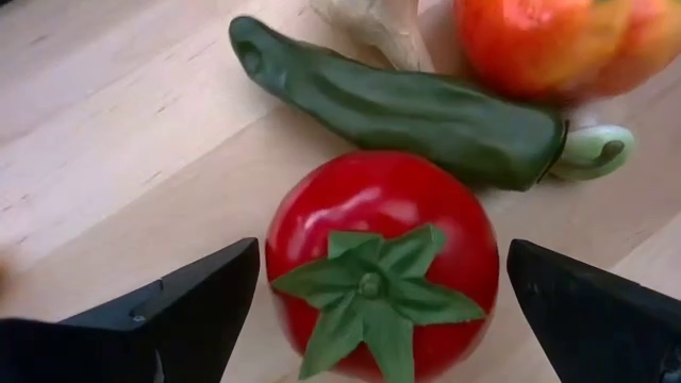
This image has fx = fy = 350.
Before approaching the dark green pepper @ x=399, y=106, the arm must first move 1 centimeter right and 4 centimeters up.
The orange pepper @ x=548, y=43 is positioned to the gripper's right.
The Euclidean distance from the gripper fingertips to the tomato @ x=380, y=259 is 3 centimeters.
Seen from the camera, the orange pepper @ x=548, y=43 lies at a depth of 10 centimeters.
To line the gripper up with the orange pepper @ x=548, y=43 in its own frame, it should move 5 centimeters right and 6 centimeters up.
